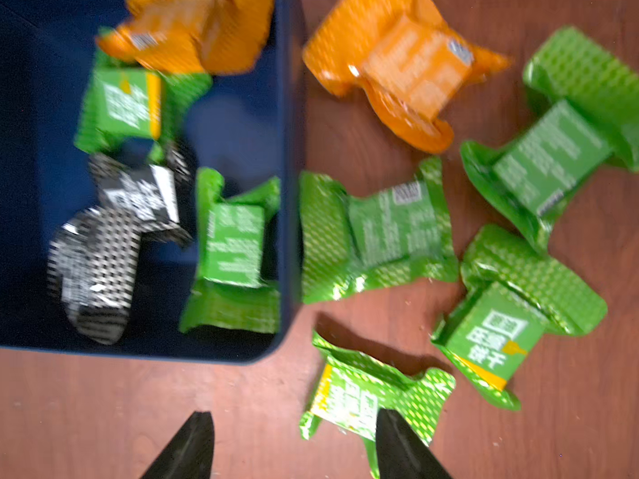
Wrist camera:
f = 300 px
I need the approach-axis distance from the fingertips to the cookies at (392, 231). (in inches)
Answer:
3.2
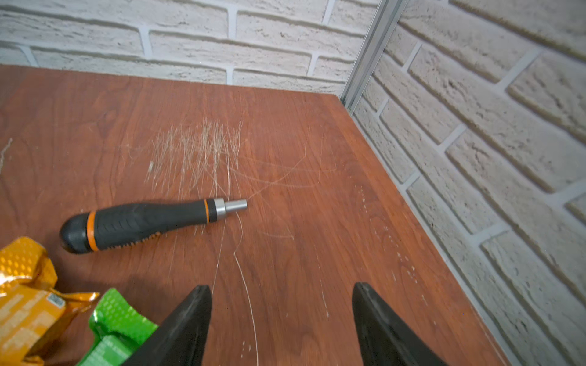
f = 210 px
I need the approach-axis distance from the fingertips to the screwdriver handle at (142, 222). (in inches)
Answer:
3.1
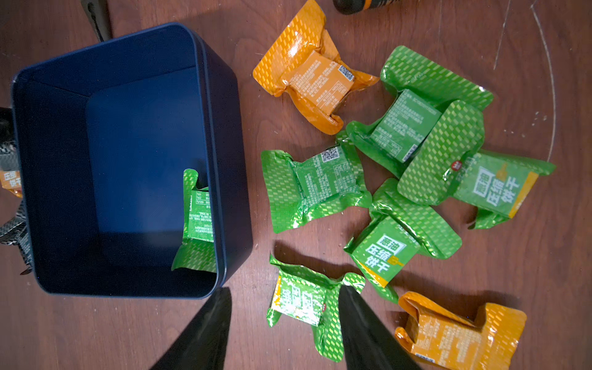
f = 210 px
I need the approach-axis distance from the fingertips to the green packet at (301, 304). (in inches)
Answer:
1.9
